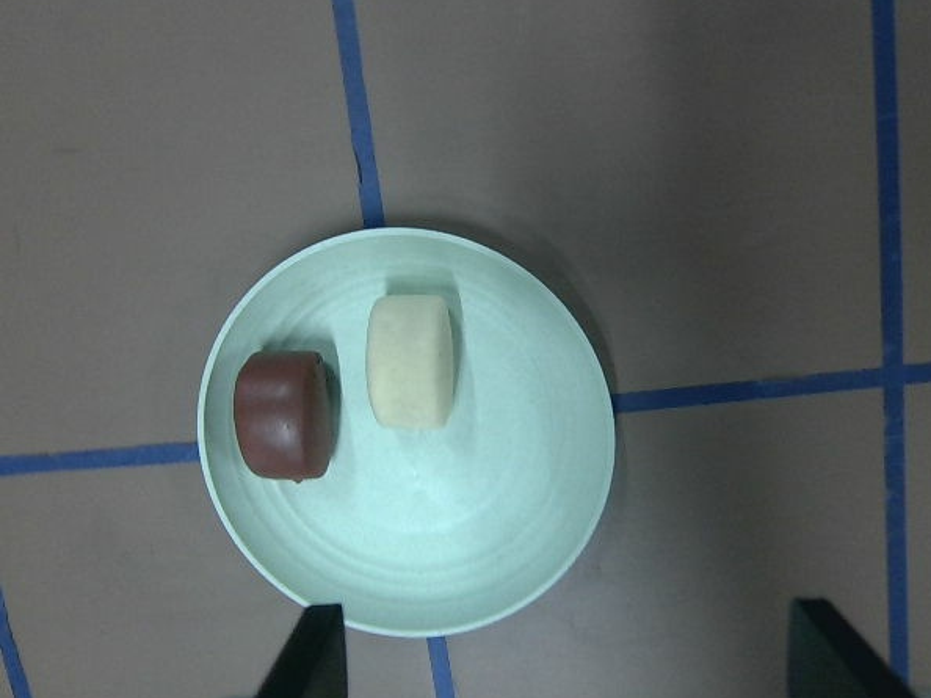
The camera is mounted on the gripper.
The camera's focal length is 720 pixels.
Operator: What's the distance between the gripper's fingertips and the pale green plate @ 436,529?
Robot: 22.3 centimetres
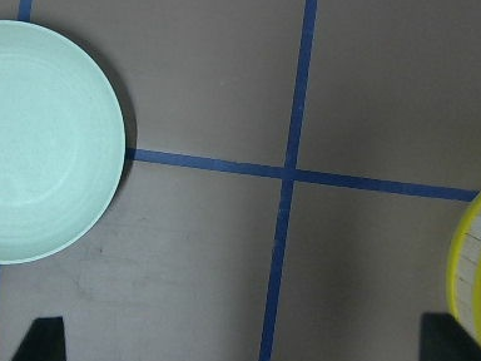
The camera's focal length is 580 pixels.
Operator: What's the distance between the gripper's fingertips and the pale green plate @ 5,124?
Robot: 38.6 centimetres
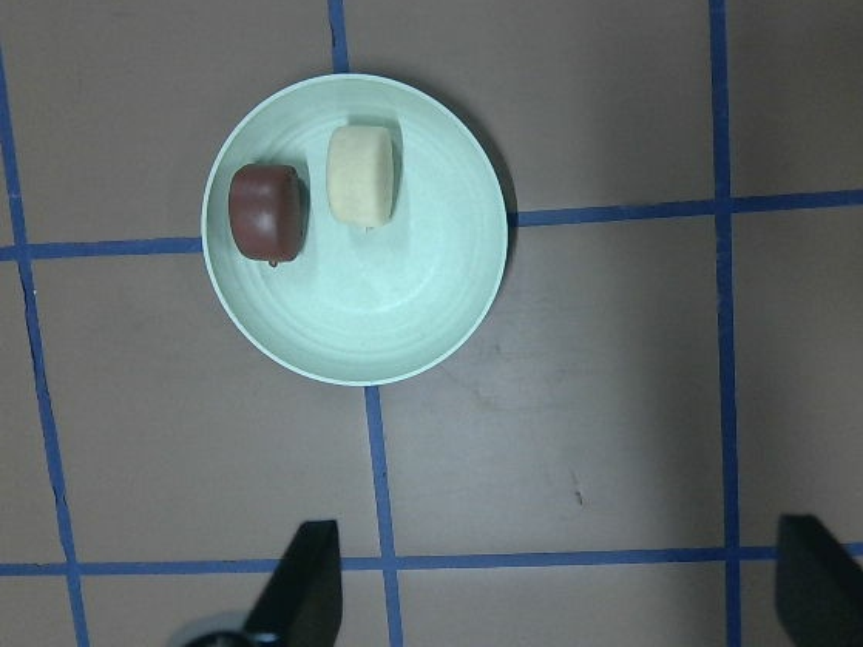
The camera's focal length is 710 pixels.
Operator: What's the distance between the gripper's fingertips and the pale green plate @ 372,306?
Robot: 34.4 centimetres
